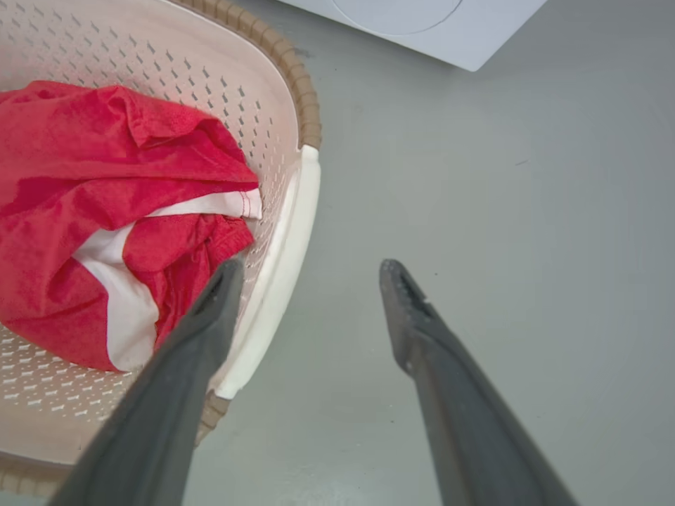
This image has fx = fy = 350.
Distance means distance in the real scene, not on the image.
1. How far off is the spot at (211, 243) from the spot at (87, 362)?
0.126 m
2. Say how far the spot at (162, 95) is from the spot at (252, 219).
0.119 m
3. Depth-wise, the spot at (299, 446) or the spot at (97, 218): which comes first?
the spot at (97, 218)
